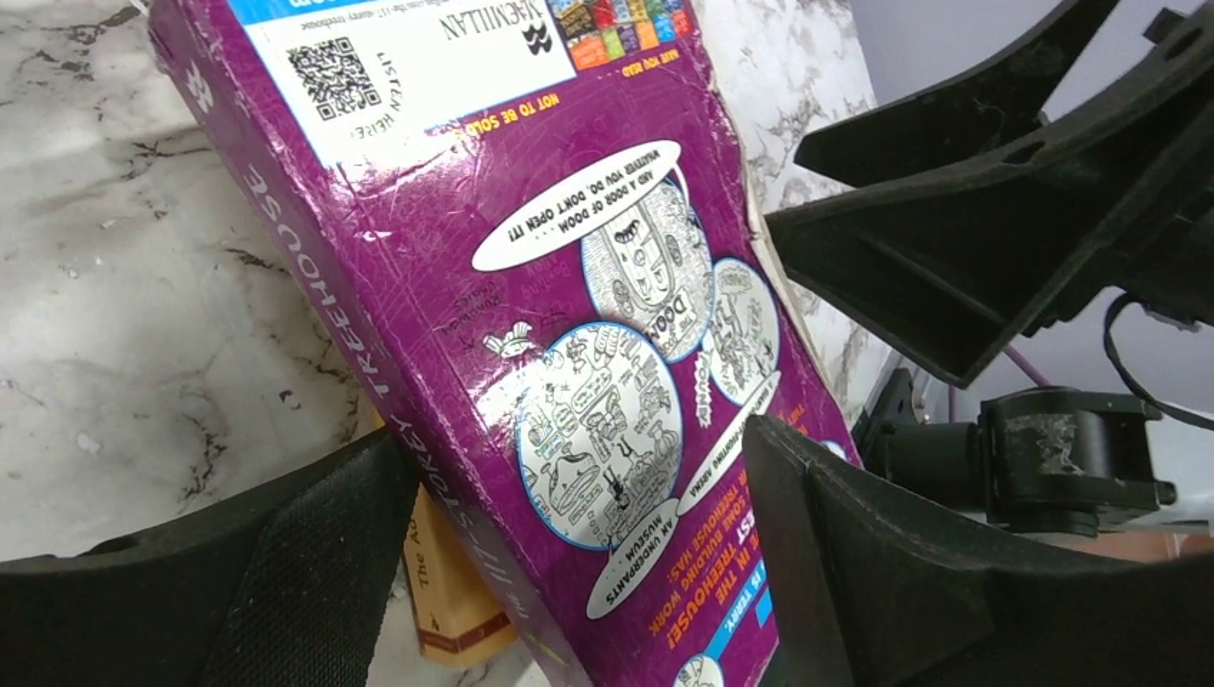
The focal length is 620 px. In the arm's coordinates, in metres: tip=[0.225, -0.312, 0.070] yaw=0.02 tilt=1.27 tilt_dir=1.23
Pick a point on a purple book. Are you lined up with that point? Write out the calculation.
Purple book: at (483, 161)
Going straight down, the gripper lands at: (582, 428)
Gap right in the picture ≈ -0.040 m
Gap up in the picture ≈ 0.050 m
Picture right, in the arm's axes = (cos(yaw), sin(yaw)) = (cos(0.02), sin(0.02)) = (1.000, 0.020)
Picture up, in the arm's axes = (-sin(yaw), cos(yaw)) = (-0.020, 1.000)
Move = gap right · picture right + gap up · picture up = -0.040 · (1.000, 0.020) + 0.050 · (-0.020, 1.000) = (-0.041, 0.049) m
Target = tip + move = (0.225, -0.312) + (-0.041, 0.049) = (0.184, -0.263) m
Distance to move = √((-0.041)² + 0.049²) = 0.064 m
Lined up (within 0.02 m)? 0.064 ≥ 0.02, so no
